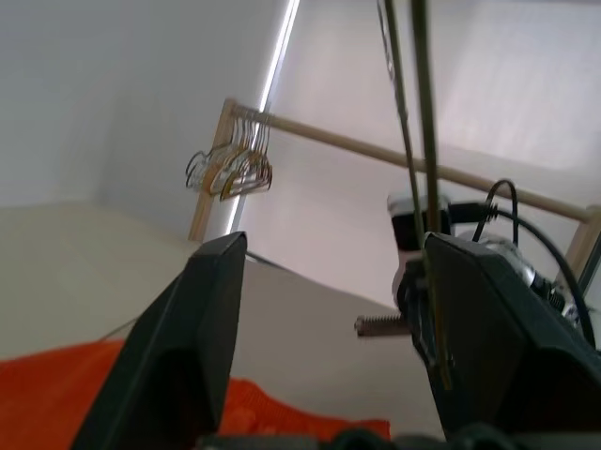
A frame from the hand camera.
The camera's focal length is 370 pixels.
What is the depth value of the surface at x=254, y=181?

927 mm

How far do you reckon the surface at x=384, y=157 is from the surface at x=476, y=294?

731 mm

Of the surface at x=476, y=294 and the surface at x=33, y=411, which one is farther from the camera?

the surface at x=33, y=411

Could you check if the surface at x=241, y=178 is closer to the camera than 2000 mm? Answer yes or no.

yes

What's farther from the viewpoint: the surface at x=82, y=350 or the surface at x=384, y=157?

the surface at x=384, y=157

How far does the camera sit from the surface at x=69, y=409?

291 mm

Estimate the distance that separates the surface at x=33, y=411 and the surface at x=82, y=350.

80 mm

